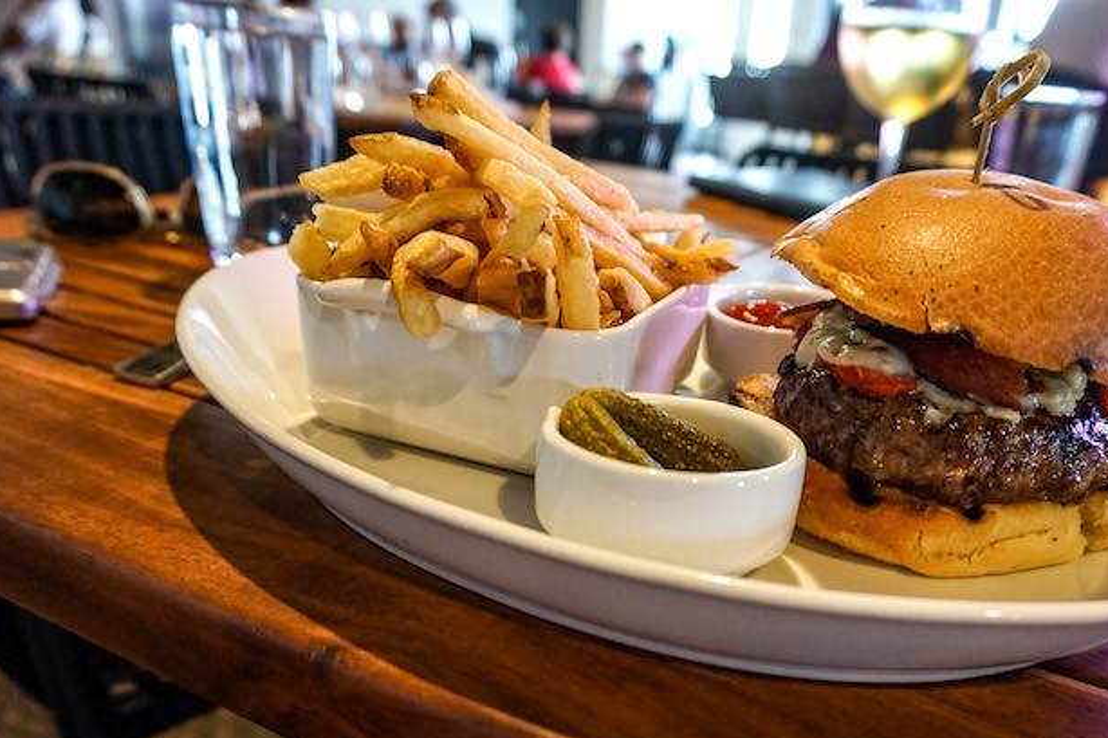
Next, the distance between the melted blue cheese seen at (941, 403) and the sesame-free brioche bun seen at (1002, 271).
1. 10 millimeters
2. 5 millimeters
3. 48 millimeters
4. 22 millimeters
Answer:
3
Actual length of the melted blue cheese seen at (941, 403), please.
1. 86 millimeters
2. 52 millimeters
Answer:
1
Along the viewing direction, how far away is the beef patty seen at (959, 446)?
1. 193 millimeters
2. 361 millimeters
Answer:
2
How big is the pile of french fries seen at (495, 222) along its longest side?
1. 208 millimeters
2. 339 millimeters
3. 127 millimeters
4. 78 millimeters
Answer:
3
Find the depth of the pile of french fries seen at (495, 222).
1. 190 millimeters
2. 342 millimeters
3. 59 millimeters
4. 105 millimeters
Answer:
2
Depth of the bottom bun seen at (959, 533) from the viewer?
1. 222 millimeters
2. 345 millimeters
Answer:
2
